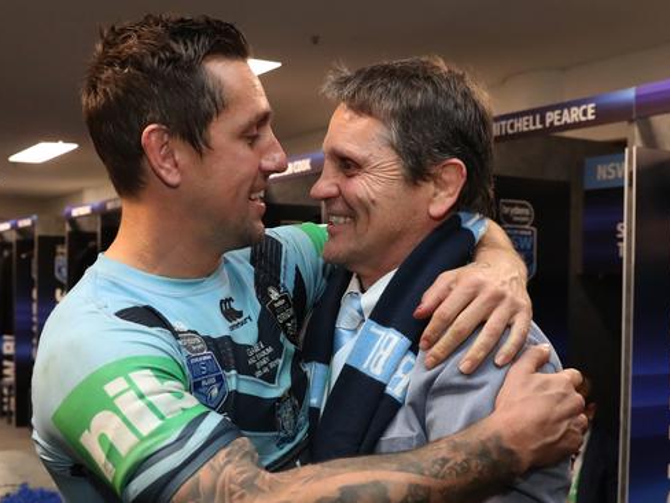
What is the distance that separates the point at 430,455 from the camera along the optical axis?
120 centimetres

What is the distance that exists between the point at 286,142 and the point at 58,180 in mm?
4945

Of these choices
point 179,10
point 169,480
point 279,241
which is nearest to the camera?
point 169,480

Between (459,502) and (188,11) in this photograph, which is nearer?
(459,502)

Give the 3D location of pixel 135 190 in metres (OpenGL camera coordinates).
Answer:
(-0.31, 0.09, -1.51)

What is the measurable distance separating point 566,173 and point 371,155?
264 centimetres

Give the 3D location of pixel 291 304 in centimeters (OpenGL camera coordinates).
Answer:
(-7, -9, -168)

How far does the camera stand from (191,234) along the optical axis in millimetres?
1493

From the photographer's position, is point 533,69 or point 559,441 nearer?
point 559,441

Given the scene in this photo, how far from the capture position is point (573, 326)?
411 cm

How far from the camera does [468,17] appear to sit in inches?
206

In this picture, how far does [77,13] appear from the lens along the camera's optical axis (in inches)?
201

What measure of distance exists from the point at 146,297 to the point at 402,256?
444 mm

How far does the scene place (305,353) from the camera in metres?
1.58

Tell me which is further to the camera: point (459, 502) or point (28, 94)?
point (28, 94)

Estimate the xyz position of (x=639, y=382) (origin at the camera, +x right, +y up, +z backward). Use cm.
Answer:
(90, -39, -295)

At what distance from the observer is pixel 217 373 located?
4.53 ft

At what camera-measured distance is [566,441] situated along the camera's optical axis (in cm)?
132

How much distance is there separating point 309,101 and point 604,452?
14.4 feet

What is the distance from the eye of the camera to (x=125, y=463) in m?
1.13

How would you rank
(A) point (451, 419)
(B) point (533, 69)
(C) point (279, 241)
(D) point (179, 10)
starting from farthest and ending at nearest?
(B) point (533, 69) > (D) point (179, 10) > (C) point (279, 241) > (A) point (451, 419)

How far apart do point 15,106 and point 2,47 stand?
2.12 meters

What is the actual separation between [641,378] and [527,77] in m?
3.99
